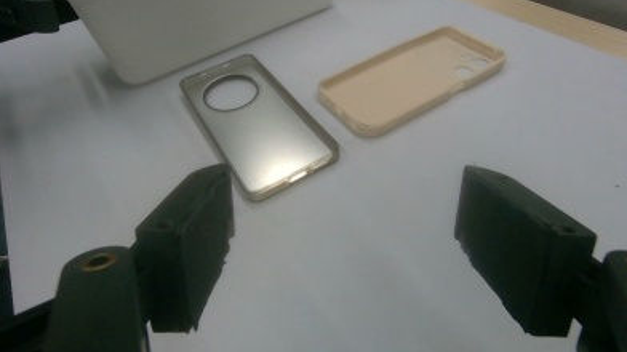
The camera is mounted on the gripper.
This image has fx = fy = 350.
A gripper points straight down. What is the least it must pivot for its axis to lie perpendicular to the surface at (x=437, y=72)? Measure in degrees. 1
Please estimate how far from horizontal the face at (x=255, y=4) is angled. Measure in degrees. 88
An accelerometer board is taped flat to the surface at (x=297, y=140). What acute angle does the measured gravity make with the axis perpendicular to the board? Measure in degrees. 0
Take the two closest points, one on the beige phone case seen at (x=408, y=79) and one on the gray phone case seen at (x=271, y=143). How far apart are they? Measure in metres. 0.016
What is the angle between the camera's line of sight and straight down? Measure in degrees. 39
